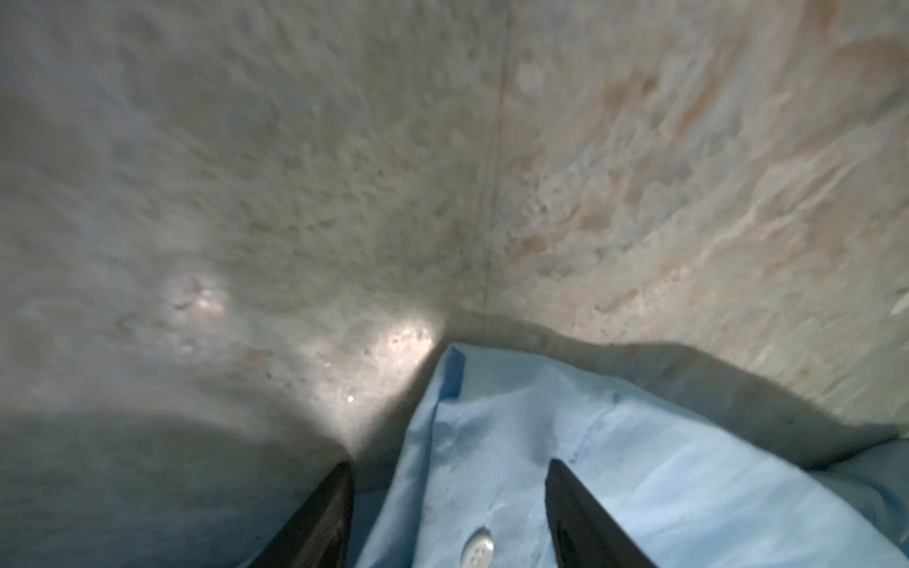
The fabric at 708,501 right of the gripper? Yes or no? yes
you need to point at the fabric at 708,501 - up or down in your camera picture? down
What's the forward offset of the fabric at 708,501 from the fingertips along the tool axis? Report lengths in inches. about 1 in
